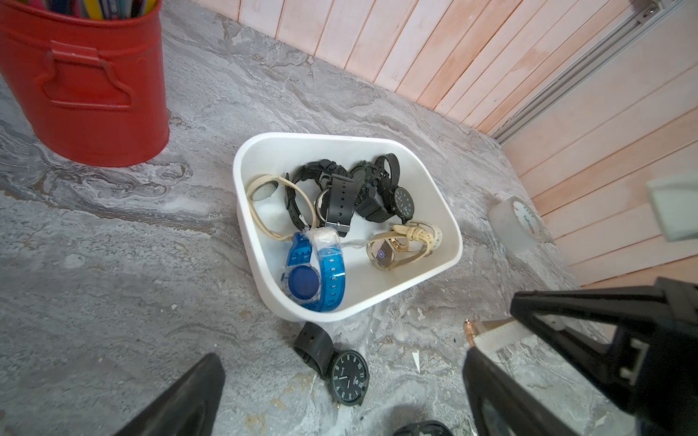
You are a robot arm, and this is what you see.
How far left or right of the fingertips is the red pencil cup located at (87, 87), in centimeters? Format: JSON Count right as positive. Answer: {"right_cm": -15.8}
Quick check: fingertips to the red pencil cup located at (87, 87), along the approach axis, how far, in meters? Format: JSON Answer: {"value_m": 0.108}
